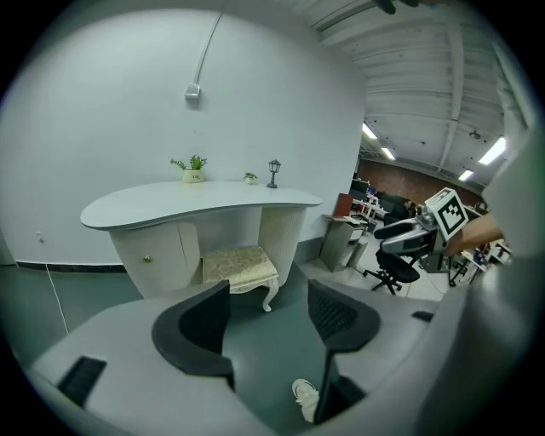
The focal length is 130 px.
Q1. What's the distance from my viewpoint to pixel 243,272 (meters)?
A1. roughly 0.61m

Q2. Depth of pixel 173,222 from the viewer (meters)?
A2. roughly 0.40m

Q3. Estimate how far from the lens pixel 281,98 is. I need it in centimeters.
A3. roughly 86cm

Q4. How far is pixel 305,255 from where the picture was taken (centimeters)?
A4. roughly 186cm

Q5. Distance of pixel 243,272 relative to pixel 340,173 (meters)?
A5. roughly 1.70m

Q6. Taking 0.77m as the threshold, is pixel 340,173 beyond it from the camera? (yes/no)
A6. yes

